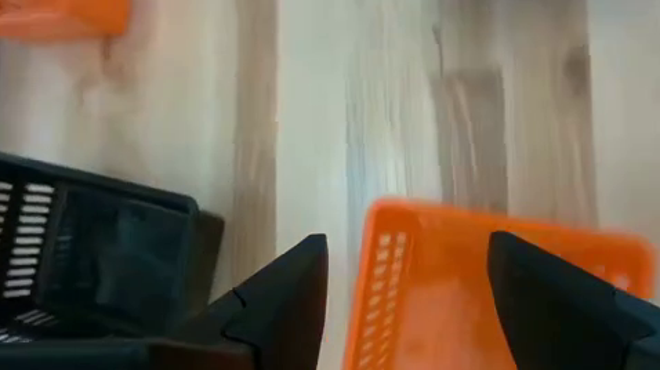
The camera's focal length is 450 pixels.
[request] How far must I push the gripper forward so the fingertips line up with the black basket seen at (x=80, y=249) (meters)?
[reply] Around 0.164 meters forward.
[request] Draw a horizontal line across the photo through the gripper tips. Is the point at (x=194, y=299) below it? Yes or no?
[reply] Yes.
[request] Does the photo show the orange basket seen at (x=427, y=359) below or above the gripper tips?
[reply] The orange basket seen at (x=427, y=359) appears below the gripper tips in the photo.
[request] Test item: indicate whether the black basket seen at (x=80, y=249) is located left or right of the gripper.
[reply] Looks like left.
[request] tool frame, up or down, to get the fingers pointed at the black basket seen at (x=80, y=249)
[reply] It's down in the gripper's frame.
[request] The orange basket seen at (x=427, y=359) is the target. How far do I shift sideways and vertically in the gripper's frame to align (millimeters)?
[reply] Shift 22 millimeters right and 119 millimeters down.
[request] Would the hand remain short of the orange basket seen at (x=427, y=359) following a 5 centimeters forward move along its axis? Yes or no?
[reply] yes
